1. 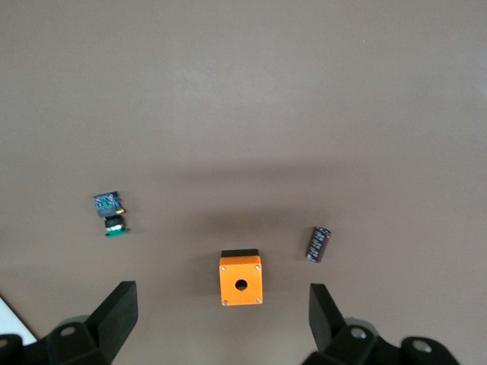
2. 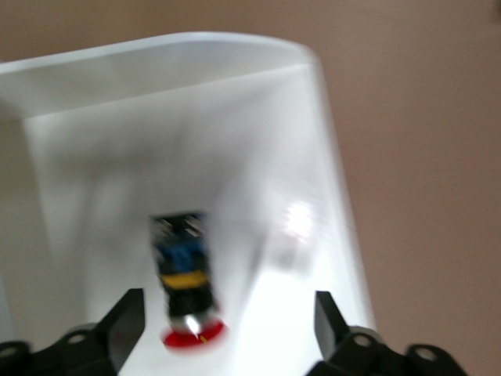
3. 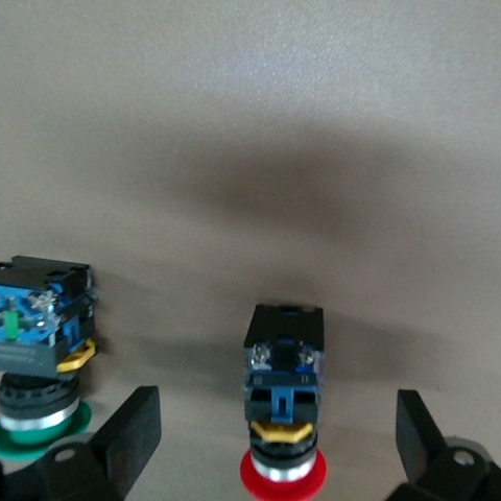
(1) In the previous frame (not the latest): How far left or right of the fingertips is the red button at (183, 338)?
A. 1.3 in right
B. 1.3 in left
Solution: B
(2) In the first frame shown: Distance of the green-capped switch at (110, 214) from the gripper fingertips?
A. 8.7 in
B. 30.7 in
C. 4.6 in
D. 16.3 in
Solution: D
